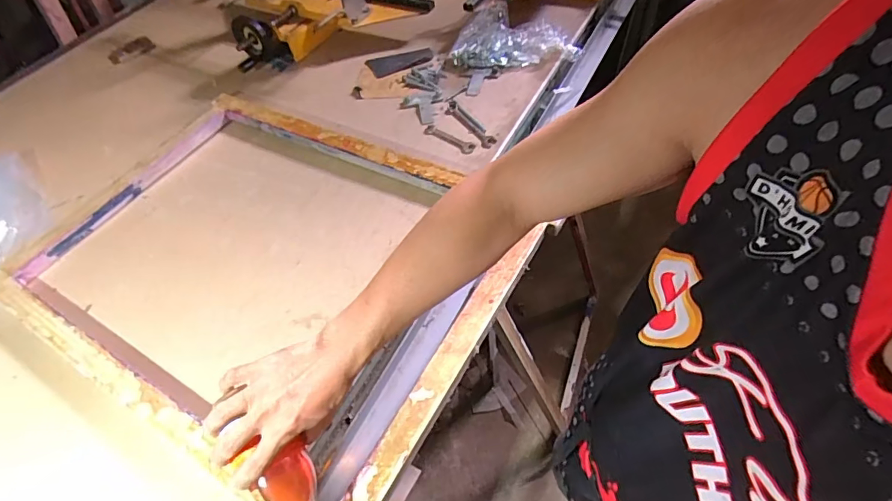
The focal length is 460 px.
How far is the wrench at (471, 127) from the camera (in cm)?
86.5
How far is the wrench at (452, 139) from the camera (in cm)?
84.5
